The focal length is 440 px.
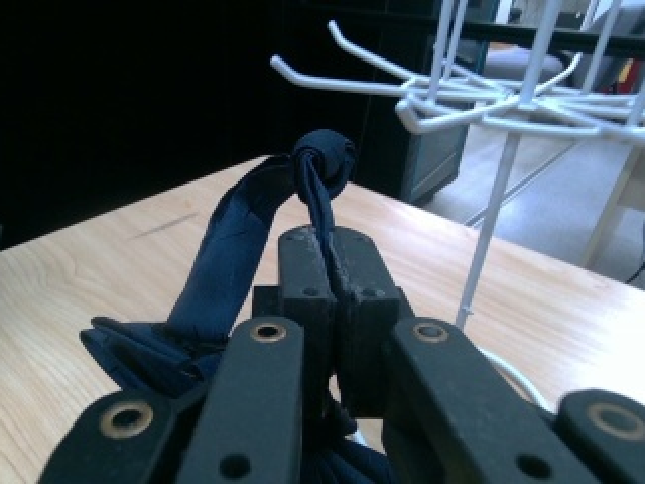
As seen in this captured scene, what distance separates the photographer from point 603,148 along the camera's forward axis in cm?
273.1

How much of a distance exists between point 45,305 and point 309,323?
0.359 meters

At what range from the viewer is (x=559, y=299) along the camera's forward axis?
40.8 cm

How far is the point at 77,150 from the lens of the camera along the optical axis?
1.018 metres

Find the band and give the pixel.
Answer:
(212,273)

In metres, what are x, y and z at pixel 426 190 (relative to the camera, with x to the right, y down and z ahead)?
(0.433, -0.217, 1.892)

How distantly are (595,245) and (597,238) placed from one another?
0.024 metres

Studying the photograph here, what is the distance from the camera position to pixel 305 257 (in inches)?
3.68

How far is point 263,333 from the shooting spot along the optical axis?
2.82 inches

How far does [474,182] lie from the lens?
221.0cm

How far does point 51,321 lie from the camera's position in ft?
1.106

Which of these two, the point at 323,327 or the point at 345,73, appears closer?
the point at 323,327

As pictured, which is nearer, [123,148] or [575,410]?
[575,410]

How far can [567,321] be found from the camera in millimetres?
384

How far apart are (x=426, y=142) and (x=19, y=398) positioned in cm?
157.9

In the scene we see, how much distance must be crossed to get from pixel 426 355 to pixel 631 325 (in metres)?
0.403

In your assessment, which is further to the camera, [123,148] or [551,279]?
[123,148]

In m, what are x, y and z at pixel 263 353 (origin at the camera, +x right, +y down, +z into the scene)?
(-0.009, 0.017, 0.065)
